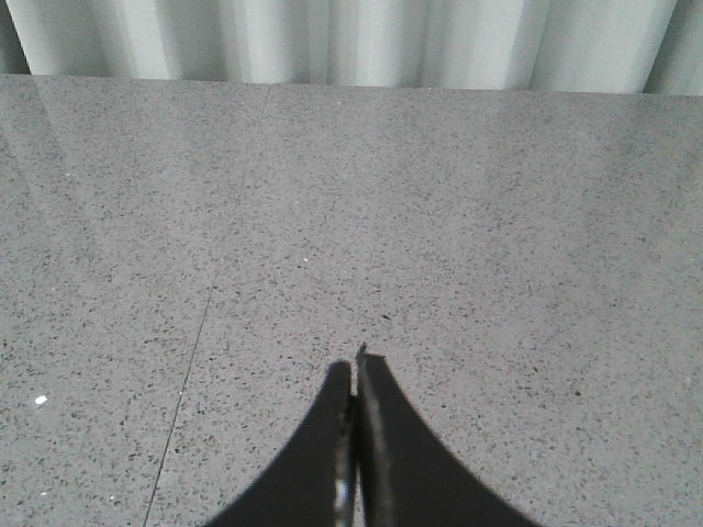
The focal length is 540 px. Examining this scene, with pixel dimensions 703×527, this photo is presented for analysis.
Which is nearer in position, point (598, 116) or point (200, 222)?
point (200, 222)

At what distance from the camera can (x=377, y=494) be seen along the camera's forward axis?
71 millimetres

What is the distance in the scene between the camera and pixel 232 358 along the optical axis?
34.0cm

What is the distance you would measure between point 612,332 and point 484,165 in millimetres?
210

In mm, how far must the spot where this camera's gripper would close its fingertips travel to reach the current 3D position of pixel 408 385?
221

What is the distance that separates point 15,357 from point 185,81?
0.397 m

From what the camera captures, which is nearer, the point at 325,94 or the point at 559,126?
the point at 559,126

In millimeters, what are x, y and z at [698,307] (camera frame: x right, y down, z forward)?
(247, 40, 385)

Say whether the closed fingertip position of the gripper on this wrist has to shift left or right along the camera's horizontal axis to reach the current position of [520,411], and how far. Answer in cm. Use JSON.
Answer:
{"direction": "right", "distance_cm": 9.8}

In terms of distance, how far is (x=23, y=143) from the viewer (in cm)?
52.3

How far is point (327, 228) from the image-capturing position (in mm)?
439

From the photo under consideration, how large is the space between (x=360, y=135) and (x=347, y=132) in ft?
0.049

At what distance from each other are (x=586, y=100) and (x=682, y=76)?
137mm

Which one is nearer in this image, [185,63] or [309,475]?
[309,475]

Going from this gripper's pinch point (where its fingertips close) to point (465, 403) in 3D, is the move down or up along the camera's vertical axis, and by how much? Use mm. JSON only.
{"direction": "down", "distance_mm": 58}

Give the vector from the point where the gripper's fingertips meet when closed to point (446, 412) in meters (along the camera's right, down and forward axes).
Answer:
(0.054, 0.062, 0.200)

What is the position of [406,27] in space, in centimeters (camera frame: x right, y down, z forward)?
(6.5, -24.7, 60.4)

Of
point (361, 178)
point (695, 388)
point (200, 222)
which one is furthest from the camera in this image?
point (361, 178)

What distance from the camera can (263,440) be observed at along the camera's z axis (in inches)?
11.80

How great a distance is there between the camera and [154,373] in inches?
13.00

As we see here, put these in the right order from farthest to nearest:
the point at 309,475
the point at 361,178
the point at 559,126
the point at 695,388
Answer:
1. the point at 559,126
2. the point at 361,178
3. the point at 695,388
4. the point at 309,475

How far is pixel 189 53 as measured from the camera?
2.057 feet

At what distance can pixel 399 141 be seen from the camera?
0.548 m

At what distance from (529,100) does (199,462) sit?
20.72 inches

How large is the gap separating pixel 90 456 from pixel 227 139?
333 millimetres

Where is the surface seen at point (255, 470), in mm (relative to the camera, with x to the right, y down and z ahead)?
(-49, 116, 287)

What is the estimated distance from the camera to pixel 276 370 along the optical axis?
0.334 metres
